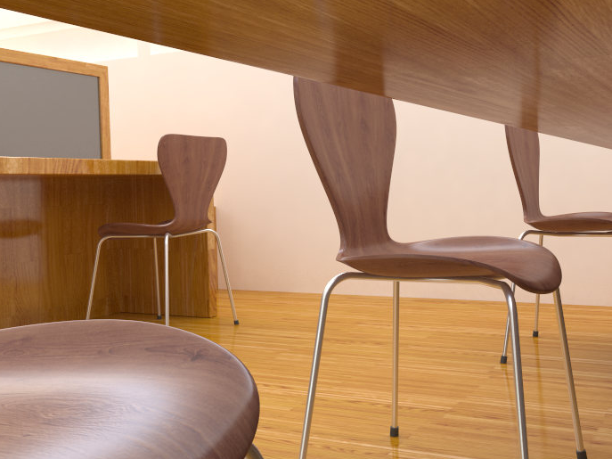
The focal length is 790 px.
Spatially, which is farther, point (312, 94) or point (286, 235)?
point (286, 235)

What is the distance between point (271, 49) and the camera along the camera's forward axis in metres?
0.34

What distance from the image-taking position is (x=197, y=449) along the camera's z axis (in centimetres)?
43

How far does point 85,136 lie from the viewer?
3.18m

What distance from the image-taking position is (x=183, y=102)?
4.02 m

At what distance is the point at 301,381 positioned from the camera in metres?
2.04

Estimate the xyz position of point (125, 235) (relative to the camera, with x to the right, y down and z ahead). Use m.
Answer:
(-0.64, 0.02, 2.80)

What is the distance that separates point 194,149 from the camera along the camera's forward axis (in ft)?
8.81

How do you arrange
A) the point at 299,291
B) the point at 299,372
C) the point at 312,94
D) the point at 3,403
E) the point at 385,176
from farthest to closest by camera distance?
the point at 299,291 → the point at 299,372 → the point at 385,176 → the point at 312,94 → the point at 3,403

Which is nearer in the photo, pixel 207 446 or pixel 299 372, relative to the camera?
pixel 207 446

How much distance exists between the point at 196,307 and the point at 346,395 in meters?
1.33

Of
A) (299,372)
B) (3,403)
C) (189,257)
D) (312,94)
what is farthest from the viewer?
(189,257)

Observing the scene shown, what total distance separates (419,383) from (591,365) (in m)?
0.50

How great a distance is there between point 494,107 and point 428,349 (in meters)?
1.83

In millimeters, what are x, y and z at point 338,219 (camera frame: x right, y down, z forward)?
(52, -16, 1274)

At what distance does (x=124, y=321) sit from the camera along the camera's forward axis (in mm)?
604

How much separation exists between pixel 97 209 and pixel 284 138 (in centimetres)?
100

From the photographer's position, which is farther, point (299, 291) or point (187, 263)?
point (299, 291)

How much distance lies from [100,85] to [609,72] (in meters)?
3.02

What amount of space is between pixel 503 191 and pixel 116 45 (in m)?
2.43

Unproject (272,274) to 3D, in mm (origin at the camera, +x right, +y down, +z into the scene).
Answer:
(-164, 220, 3834)

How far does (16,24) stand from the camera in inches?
179

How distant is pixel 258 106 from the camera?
3.81 m
